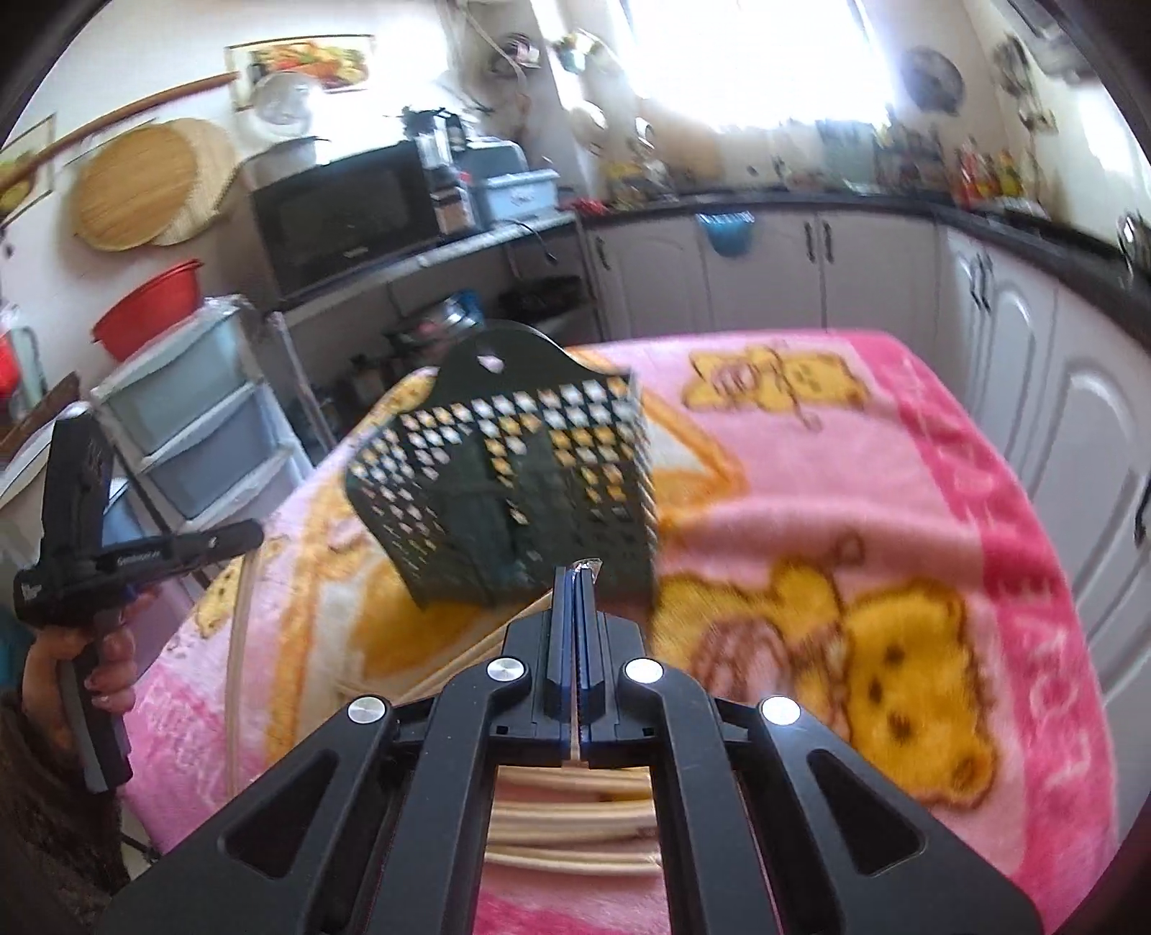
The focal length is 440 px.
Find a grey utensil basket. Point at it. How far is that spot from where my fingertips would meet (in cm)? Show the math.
Where the fingertips would meet: pixel (574, 595), depth ≈ 12.9 cm
Grey utensil basket: pixel (517, 472), depth ≈ 21.3 cm
Ahead = object depth − fingertip depth = 21.3 − 12.9 = 8.4 cm
Right of the fingertips ≈ -2.7 cm
Down from the fingertips ≈ -3.7 cm
Total distance = √(ahead² + right² + down²) = √(8.4² + (-2.7)² + (-3.7)²) = 9.6 cm
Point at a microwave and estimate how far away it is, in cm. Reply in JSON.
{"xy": [306, 222], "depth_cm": 66.1}
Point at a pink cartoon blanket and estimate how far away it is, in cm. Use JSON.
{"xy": [853, 557], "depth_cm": 23.4}
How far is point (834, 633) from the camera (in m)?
0.200
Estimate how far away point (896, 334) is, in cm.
110.0
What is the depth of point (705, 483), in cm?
33.4
